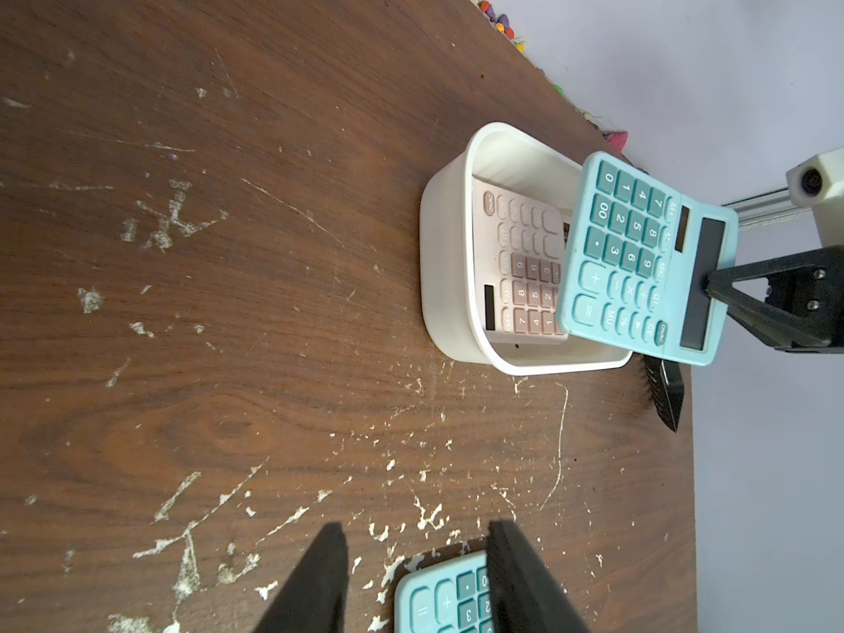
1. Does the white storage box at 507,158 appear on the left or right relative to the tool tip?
Right, judging by the image.
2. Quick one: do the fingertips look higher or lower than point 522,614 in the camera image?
The fingertips are higher in the camera image.
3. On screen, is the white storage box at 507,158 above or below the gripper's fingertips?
In the photo, the white storage box at 507,158 is above the gripper's fingertips.
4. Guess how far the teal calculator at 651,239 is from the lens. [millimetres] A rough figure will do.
Approximately 266 mm.
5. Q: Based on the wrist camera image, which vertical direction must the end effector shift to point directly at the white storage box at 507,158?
Go up.
